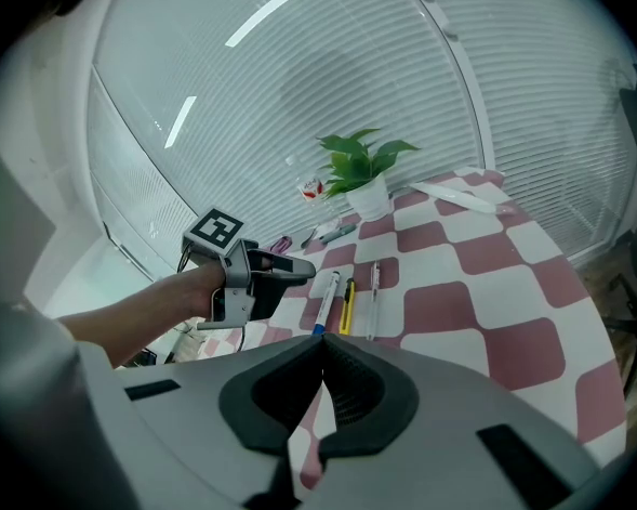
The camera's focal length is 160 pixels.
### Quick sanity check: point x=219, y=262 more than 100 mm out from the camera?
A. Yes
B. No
A. Yes

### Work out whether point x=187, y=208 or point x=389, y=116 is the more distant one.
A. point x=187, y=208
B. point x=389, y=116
A. point x=187, y=208

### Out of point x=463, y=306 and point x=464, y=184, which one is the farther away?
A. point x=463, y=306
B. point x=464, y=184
B. point x=464, y=184

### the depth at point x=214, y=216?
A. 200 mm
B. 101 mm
A. 200 mm

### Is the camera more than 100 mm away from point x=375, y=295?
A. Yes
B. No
A. Yes

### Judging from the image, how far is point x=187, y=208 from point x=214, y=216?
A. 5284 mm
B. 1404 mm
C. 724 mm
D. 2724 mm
C. 724 mm

